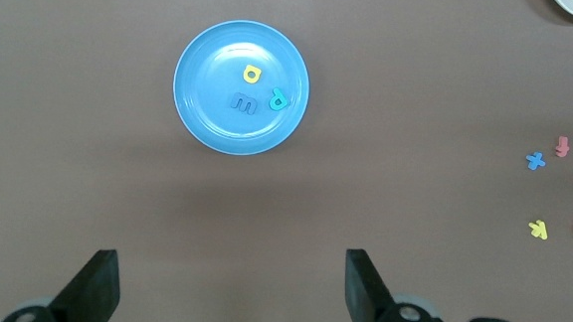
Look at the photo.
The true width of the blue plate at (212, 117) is 7.8 inches.
